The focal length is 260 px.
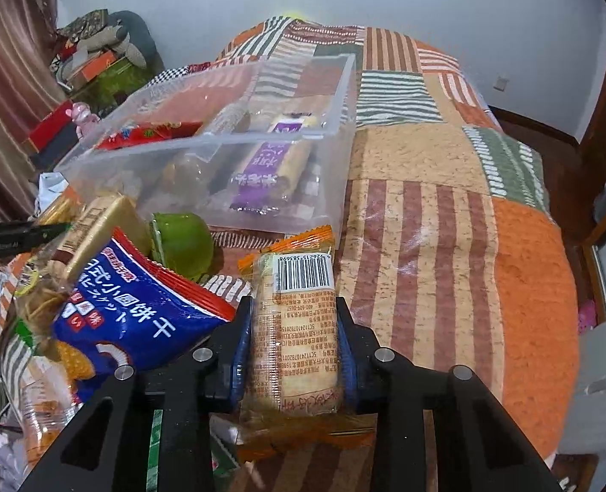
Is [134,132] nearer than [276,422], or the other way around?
[276,422]

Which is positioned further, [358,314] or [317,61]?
[317,61]

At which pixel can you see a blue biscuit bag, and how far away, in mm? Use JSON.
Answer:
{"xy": [128, 321], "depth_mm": 97}

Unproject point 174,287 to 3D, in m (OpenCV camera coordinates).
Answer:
(-0.065, 0.021, 0.122)

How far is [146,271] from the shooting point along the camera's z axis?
122mm

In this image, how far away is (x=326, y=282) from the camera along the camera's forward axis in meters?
0.11

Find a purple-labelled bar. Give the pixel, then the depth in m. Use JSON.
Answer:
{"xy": [264, 176], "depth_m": 0.127}

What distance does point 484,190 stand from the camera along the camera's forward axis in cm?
15.7

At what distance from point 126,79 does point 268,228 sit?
171.5 centimetres

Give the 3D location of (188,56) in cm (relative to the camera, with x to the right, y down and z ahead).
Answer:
(-72.0, -121.9, 124.5)

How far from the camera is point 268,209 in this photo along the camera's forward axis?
0.15m

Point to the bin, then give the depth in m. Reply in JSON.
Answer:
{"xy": [213, 155], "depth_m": 0.119}

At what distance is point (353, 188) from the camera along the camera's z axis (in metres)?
0.18

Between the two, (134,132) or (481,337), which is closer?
(481,337)

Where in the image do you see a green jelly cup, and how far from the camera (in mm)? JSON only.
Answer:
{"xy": [183, 244], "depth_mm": 143}

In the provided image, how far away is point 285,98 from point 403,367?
0.809 ft

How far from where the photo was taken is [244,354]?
0.08 metres

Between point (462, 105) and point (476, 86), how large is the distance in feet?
4.43

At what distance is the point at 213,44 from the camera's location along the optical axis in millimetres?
1182

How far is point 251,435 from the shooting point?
0.08 metres

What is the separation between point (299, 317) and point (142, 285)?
0.08 meters
